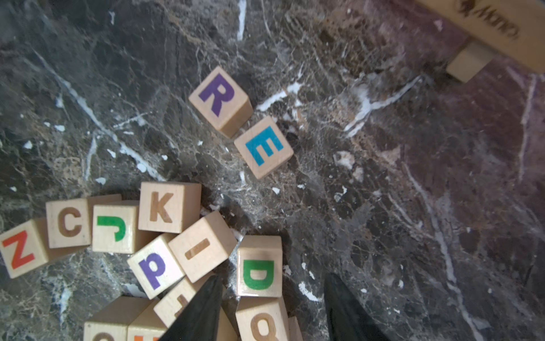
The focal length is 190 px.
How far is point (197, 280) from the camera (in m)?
0.129
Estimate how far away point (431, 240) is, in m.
0.149
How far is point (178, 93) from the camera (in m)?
0.156
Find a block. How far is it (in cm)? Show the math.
Position in the image: (218, 97)
Endpoints: (206, 118), (239, 87)
Apparent size = sqrt((239 - 206)^2 + (118 - 87)^2) = 45 px
True size ≈ 2.9 cm
Distance = focal length * true size / apparent size = 190 * 2.9 / 45 = 12.2 cm
